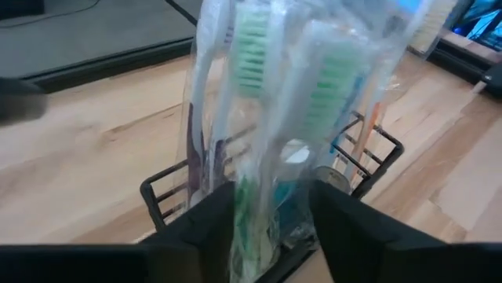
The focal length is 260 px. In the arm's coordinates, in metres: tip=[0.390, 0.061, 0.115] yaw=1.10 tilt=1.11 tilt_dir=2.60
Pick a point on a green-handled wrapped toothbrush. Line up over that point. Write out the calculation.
Green-handled wrapped toothbrush: at (252, 197)
Spot straight below the gripper: (276, 188)
Offset right in the picture ~ -0.011 m
Offset up in the picture ~ -0.009 m
Picture right, in the arm's axes = (cos(yaw), sin(yaw)) = (cos(1.10), sin(1.10)) = (0.454, 0.891)
Picture up, in the arm's axes = (-sin(yaw), cos(yaw)) = (-0.891, 0.454)
Move = offset right * picture right + offset up * picture up = -0.011 * (0.454, 0.891) + (-0.009) * (-0.891, 0.454) = (0.003, -0.014) m
Target = tip + move = (0.390, 0.061) + (0.003, -0.014) = (0.393, 0.047) m
Length of the move = sqrt(0.003**2 + (-0.014)**2) = 0.014 m
Lined up to begin with (within 0.02 m)? 0.014 < 0.02, so yes
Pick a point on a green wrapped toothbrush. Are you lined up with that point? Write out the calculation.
Green wrapped toothbrush: at (249, 212)
Spot straight below the gripper: (276, 188)
Offset right in the picture ~ -0.012 m
Offset up in the picture ~ -0.013 m
Picture right, in the arm's axes = (cos(yaw), sin(yaw)) = (cos(1.10), sin(1.10)) = (0.454, 0.891)
Picture up, in the arm's axes = (-sin(yaw), cos(yaw)) = (-0.891, 0.454)
Move = offset right * picture right + offset up * picture up = -0.012 * (0.454, 0.891) + (-0.013) * (-0.891, 0.454) = (0.006, -0.017) m
Target = tip + move = (0.390, 0.061) + (0.006, -0.017) = (0.396, 0.044) m
Length of the move = sqrt(0.006**2 + (-0.017)**2) = 0.018 m
Lined up (within 0.02 m)? 0.018 < 0.02, so yes
